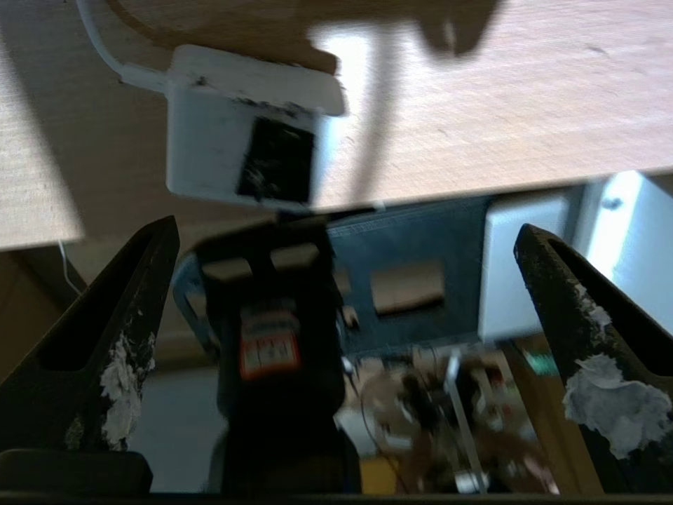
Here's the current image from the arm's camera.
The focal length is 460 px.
(1) What distance is point x=397, y=50 from the camera at?
A. 31.0 cm
B. 17.4 cm
Solution: B. 17.4 cm
(2) In this picture, how far from the camera is point x=439, y=167?
A. 13.7 cm
B. 31.5 cm
C. 20.8 cm
Solution: C. 20.8 cm
(3) I want the one farther from the camera, point x=451, y=138 or point x=97, y=57.
A. point x=451, y=138
B. point x=97, y=57
Solution: A. point x=451, y=138
(4) Guess how far point x=542, y=19 is from the lens.
A. 34.3 cm
B. 17.4 cm
C. 8.9 cm
Solution: B. 17.4 cm
(5) Tell me the distance from the viewpoint to point x=610, y=36.
A. 18.2 cm
B. 12.1 cm
Solution: A. 18.2 cm
(6) In three-dimensional space, how far apart are point x=439, y=167 and point x=542, y=19?
A. 2.9 cm
B. 6.6 cm
C. 4.4 cm
Solution: B. 6.6 cm
(7) need distance point x=397, y=50 to point x=97, y=57
A. 21.4 cm
B. 11.1 cm
C. 41.1 cm
Solution: B. 11.1 cm
